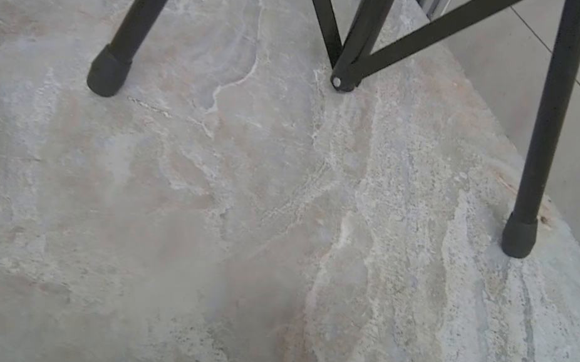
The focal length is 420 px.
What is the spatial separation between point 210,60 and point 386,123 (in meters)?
0.13

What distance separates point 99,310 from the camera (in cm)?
18.8

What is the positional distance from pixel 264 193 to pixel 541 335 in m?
0.17

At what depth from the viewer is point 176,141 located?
0.819 feet

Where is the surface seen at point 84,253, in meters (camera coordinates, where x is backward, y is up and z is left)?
(-0.200, -0.030, 0.092)

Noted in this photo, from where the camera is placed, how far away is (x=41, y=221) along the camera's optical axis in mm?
205

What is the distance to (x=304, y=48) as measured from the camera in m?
0.34

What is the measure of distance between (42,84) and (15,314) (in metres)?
0.13

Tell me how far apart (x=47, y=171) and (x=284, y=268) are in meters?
0.13

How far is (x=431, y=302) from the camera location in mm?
227

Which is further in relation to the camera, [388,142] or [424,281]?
[388,142]

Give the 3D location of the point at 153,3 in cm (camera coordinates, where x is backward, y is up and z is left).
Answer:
(-21.7, 8.5, 6.9)

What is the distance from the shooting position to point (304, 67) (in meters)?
0.32

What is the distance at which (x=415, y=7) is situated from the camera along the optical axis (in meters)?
0.43

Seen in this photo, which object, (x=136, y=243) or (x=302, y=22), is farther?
(x=302, y=22)

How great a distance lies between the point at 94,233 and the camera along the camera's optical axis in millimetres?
207

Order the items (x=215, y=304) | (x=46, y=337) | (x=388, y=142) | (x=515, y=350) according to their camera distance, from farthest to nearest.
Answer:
(x=388, y=142)
(x=515, y=350)
(x=215, y=304)
(x=46, y=337)

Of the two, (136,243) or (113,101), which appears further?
(113,101)

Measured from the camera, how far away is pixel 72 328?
0.18m

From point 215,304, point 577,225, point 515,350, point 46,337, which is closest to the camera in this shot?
point 46,337

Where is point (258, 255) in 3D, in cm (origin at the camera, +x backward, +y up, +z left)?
(-22.0, -3.5, 1.5)

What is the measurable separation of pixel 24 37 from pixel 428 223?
272mm

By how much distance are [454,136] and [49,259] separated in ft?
0.89
